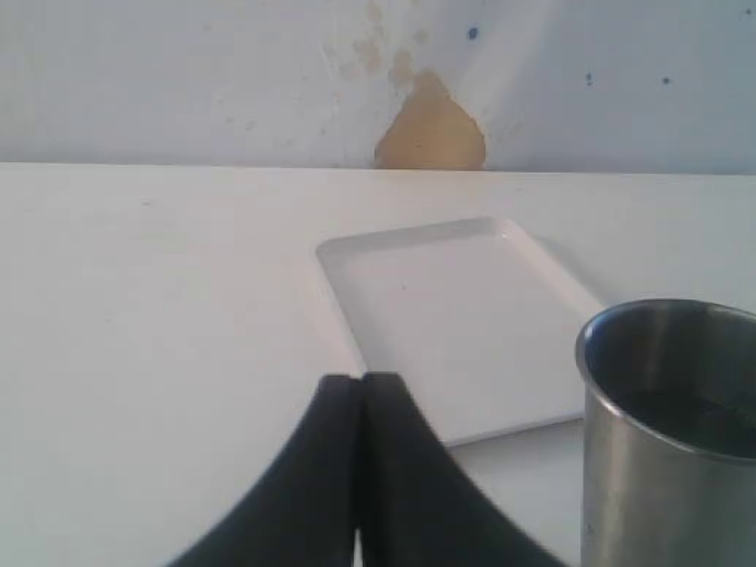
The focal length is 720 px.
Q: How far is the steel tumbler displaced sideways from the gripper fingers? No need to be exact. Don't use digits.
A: Ten centimetres right
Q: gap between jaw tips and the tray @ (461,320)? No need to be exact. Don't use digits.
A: Forty centimetres
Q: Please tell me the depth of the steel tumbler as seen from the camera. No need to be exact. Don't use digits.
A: Twenty-two centimetres
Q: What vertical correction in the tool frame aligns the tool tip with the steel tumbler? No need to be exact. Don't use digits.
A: Seven centimetres down
